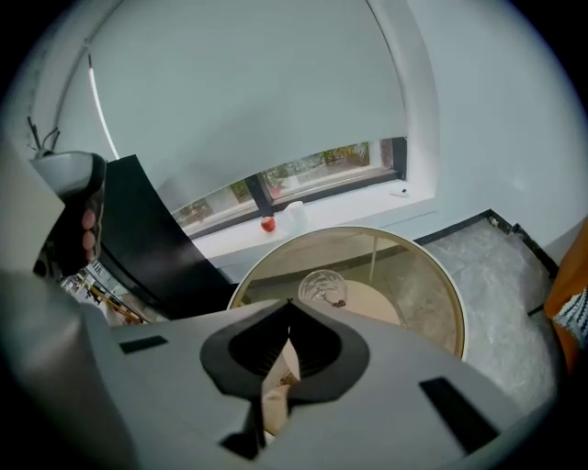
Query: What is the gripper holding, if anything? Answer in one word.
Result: Nothing
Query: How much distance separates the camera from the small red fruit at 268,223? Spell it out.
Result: Seventy centimetres.
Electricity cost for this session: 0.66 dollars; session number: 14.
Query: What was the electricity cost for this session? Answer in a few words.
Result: 0.66 dollars
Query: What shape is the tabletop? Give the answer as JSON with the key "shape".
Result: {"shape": "round"}
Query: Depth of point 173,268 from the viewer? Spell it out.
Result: Forty-nine centimetres.
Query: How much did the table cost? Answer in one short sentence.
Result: I can't tell the table's price from the photo.
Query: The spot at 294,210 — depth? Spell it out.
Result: Sixty-five centimetres.
